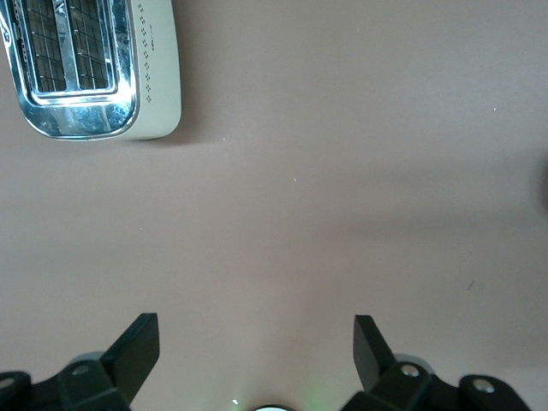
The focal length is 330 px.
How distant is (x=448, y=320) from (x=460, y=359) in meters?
0.086

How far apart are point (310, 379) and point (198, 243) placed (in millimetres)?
349

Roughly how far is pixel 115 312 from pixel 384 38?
69.0cm

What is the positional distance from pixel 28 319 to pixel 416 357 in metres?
0.769

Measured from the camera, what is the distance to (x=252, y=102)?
55.1 centimetres

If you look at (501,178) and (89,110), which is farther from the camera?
(501,178)

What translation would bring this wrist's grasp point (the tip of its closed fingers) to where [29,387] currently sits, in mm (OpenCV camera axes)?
(-68, -5, -59)

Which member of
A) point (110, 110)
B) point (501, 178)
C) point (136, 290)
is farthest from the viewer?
point (136, 290)

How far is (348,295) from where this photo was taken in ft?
2.010

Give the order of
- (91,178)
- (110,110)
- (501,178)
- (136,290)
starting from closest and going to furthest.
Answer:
(110,110), (501,178), (91,178), (136,290)

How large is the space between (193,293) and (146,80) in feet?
1.272

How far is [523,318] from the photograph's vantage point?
60.3cm

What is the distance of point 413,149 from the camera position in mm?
552

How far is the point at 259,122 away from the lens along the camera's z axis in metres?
0.557

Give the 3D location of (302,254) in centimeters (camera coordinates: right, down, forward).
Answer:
(4.7, 8.2, 60.1)

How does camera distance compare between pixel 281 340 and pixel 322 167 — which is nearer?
pixel 322 167

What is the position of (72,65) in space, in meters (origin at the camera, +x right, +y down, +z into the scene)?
(-0.240, -0.169, 0.386)

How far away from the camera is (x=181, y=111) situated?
21.26 inches

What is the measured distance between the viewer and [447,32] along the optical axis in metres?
0.514

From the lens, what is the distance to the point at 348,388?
65.3 cm

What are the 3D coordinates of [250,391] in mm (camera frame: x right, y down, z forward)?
(-53, 369, 667)

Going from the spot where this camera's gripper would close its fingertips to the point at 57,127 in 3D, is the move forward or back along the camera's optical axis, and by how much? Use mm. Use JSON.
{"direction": "forward", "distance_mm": 238}

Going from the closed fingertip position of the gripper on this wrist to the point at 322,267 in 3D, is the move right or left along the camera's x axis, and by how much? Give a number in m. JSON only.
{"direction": "right", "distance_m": 0.093}

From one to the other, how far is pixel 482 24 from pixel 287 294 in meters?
0.548

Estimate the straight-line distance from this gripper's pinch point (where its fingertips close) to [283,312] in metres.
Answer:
0.482

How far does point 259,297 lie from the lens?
2.044 ft
